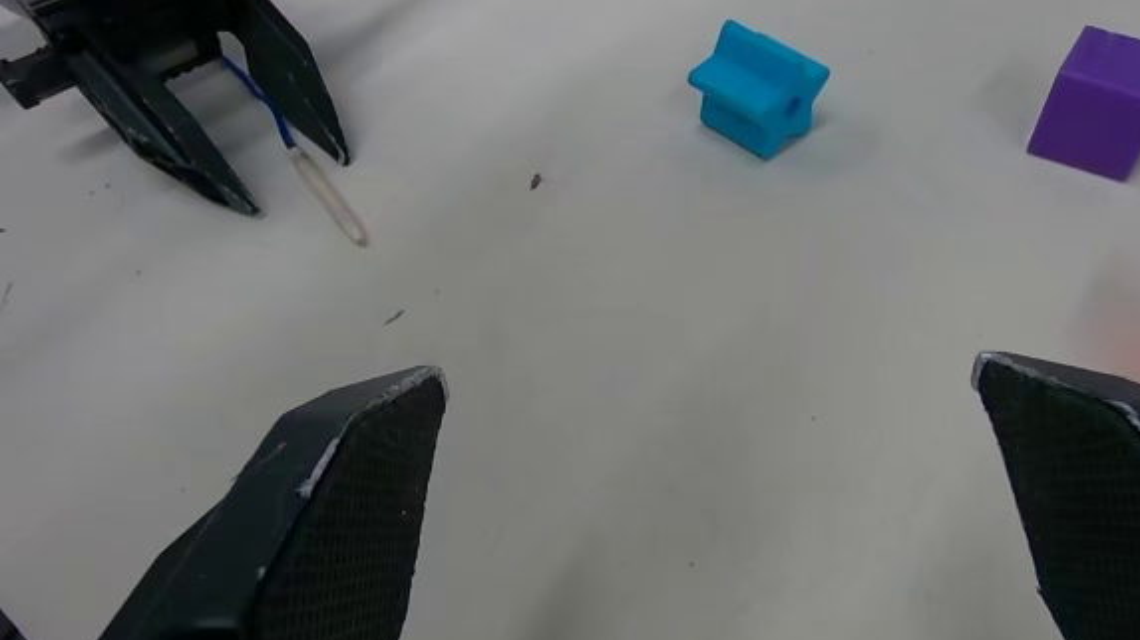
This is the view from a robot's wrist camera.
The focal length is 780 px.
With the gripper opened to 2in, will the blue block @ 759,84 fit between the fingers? Yes.
